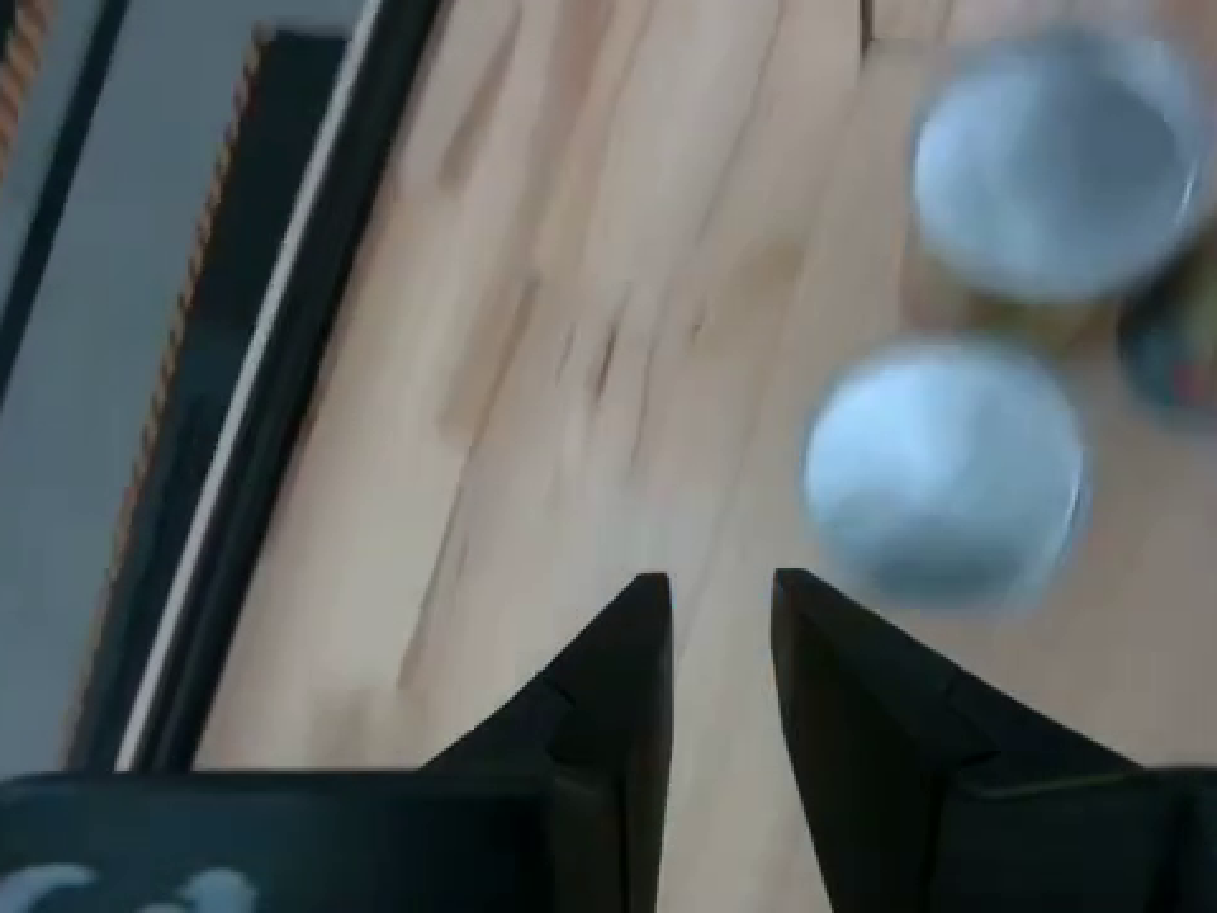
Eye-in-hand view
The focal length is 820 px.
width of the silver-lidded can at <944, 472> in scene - 2.6 inches
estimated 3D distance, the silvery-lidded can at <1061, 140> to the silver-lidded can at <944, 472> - 3.4 inches
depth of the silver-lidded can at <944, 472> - 7.8 inches
